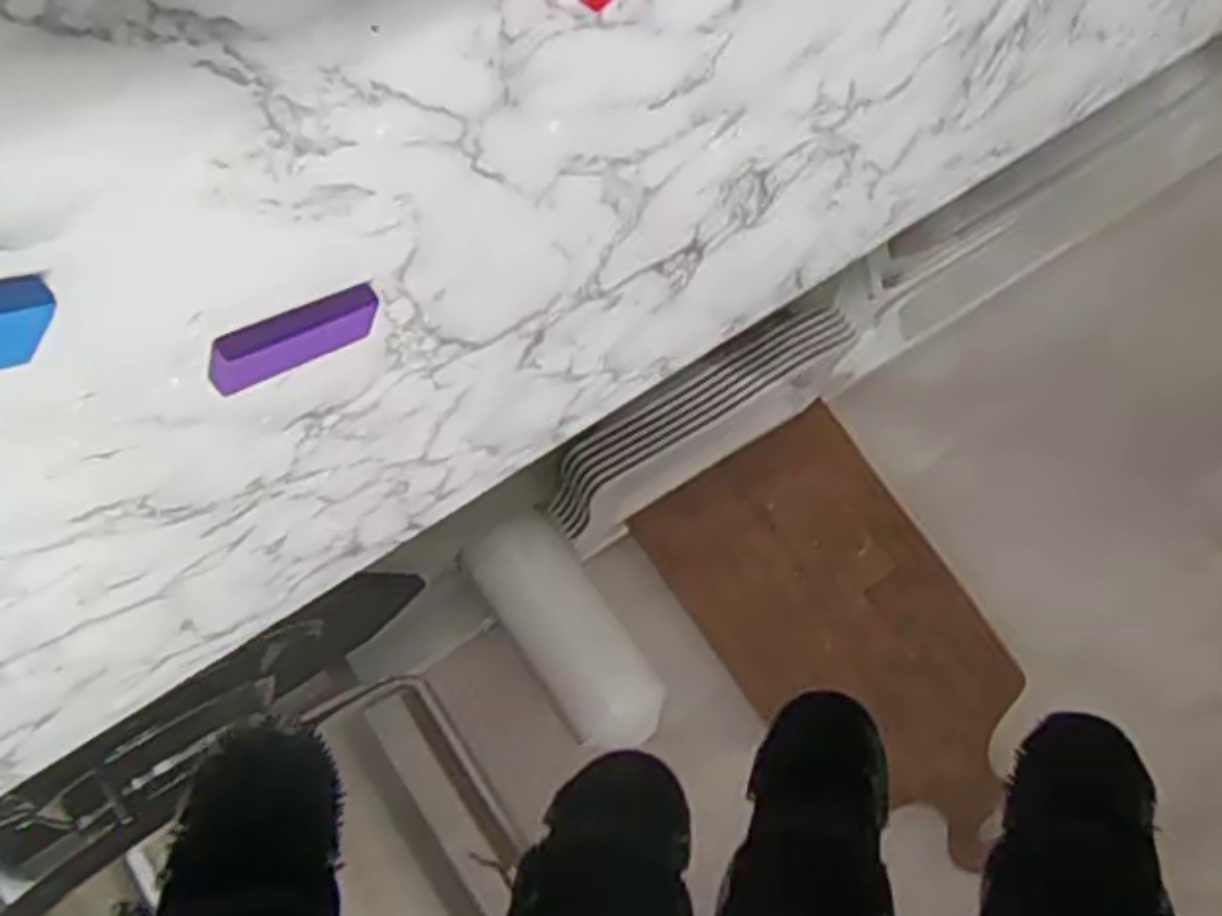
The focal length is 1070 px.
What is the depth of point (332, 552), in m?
0.536
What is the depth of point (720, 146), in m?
0.376
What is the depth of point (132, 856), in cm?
60.7
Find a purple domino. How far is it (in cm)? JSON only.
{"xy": [291, 334], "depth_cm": 27.4}
